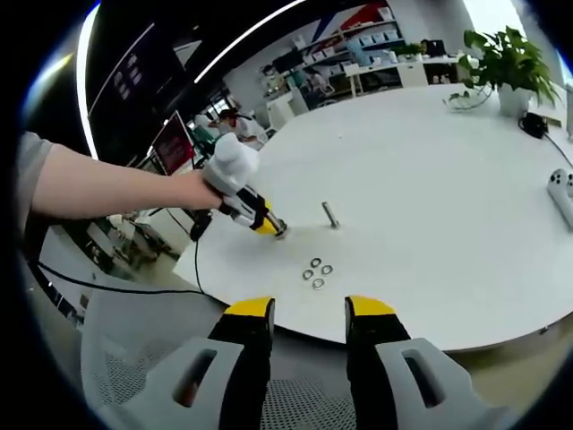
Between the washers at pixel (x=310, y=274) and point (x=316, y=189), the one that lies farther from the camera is point (x=316, y=189).
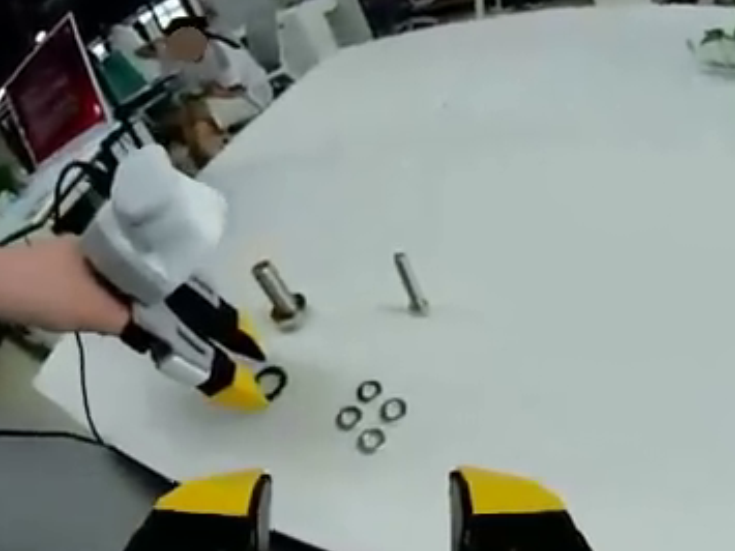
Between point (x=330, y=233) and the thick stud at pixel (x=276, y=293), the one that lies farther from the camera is point (x=330, y=233).
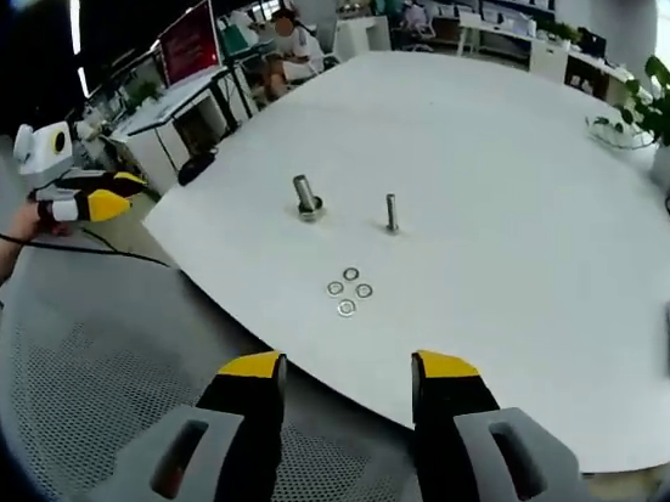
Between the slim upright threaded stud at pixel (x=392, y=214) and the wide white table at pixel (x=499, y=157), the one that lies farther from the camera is the wide white table.
